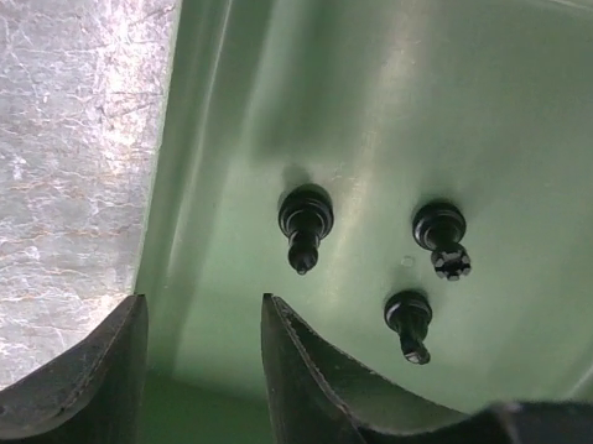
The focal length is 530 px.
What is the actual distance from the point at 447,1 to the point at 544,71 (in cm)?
3.6

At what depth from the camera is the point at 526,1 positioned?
0.163 metres

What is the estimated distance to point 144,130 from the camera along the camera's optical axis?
0.601 feet

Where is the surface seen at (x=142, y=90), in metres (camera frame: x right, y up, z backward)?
(-0.052, 0.044, -0.176)

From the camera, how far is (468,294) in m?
0.214

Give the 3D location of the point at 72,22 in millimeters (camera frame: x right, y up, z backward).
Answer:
(-72, 65, -165)

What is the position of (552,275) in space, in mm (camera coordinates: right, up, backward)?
(91, -20, -208)

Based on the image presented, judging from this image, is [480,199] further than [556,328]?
No

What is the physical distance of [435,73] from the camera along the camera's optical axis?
173 millimetres

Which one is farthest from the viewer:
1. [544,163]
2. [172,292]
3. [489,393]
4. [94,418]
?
[489,393]

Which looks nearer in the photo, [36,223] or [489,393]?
[36,223]

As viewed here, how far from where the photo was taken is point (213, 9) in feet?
0.534

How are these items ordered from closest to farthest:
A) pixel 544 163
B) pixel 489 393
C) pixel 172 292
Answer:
pixel 544 163 < pixel 172 292 < pixel 489 393

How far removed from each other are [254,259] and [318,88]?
0.070 metres

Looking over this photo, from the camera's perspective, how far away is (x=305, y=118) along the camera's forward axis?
0.590 ft

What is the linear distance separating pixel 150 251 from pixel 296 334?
0.103 m

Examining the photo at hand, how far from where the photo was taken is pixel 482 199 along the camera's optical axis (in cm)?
19.4

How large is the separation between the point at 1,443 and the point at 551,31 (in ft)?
0.573

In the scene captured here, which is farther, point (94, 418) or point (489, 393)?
point (489, 393)

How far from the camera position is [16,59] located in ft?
0.561

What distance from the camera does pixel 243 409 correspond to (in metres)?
0.244

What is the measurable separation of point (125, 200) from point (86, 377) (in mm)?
122

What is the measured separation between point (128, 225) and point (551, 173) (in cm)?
14.9
